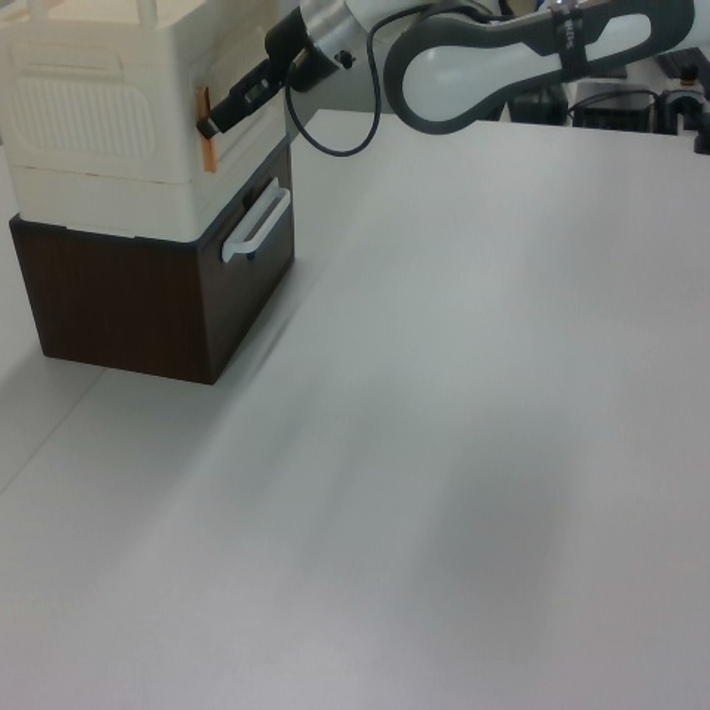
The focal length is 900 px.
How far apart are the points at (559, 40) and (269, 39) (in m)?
0.30
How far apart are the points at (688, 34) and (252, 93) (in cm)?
41.1
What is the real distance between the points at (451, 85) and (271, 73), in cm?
22.0
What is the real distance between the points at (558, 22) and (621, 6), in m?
0.05
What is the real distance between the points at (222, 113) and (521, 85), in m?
0.33
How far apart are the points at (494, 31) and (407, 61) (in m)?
0.08
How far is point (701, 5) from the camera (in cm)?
75.3
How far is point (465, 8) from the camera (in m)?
0.85
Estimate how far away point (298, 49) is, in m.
0.92
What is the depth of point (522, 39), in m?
0.77
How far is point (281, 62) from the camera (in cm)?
92.9
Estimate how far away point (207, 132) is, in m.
1.01
